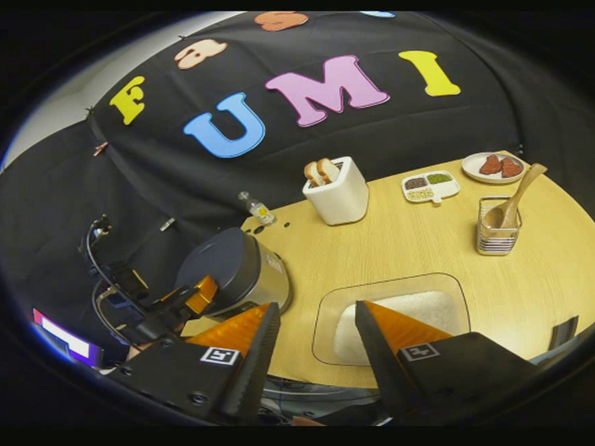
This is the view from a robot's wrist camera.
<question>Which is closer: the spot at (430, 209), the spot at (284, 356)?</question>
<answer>The spot at (284, 356)</answer>
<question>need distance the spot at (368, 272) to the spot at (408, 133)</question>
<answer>57.1 cm</answer>
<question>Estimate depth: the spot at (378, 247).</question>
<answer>44.0 cm</answer>
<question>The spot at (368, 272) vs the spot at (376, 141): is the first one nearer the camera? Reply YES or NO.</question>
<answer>YES</answer>
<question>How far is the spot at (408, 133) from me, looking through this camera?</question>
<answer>58.0 cm</answer>
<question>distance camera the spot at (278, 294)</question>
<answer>40.3 cm</answer>
